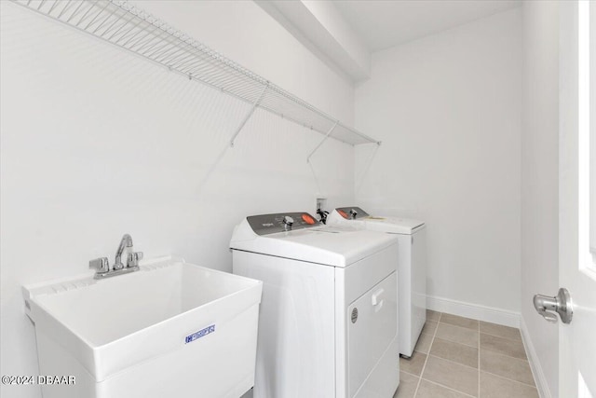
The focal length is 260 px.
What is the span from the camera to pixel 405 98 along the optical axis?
9.48 ft

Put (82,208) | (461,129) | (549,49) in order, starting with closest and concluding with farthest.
(82,208) < (549,49) < (461,129)

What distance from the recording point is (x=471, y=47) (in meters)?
2.55

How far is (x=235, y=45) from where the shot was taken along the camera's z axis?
1626 millimetres

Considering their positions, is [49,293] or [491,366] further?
[491,366]

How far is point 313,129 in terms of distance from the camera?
240 cm

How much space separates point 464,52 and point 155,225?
3.09 metres

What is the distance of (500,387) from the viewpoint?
1.67 m

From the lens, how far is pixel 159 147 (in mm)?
1249

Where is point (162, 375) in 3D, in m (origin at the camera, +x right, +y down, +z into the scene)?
(-0.34, 0.44, 0.66)

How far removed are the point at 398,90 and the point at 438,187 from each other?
3.81 ft

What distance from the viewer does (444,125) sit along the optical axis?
8.78 feet

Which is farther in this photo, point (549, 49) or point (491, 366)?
point (491, 366)

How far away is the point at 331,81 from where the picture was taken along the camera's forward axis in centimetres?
271

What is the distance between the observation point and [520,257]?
93.2 inches

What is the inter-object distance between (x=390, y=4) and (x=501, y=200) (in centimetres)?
203

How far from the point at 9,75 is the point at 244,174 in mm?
1058

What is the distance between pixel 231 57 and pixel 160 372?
1601 millimetres

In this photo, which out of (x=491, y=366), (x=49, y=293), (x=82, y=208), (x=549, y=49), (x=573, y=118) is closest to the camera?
(x=573, y=118)

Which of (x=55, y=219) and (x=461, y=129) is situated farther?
(x=461, y=129)

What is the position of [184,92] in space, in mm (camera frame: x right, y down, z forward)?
(-581, -545, 1349)

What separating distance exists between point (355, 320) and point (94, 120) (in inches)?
53.2

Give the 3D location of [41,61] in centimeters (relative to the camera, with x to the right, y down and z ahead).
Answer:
(-88, -47, 91)
